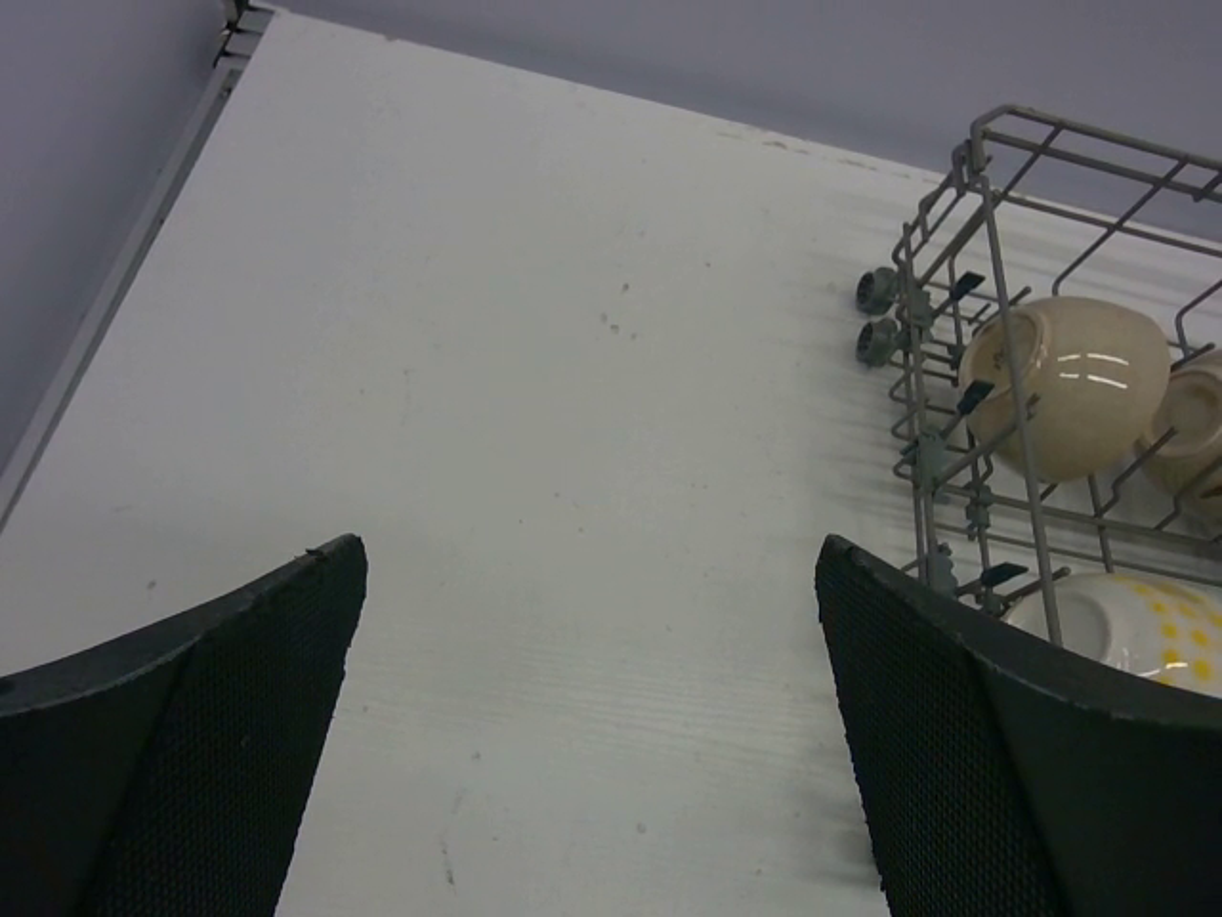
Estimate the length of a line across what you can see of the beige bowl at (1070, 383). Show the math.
Real size: about 10.5 cm
Edges: (970, 343), (1147, 423)
Size in the image = sqrt((1147 - 970)^2 + (423 - 343)^2) = 194 px
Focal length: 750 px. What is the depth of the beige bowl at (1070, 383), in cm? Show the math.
Distance from the camera = focal length * real size / size in the image = 750 * 10.5 / 194 = 40.6 cm
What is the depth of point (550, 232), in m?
0.54
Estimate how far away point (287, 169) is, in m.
0.52
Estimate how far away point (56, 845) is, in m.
0.07
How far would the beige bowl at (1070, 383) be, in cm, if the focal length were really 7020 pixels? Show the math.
Distance from the camera = focal length * real size / size in the image = 7020 * 10.5 / 194 = 379.9 cm
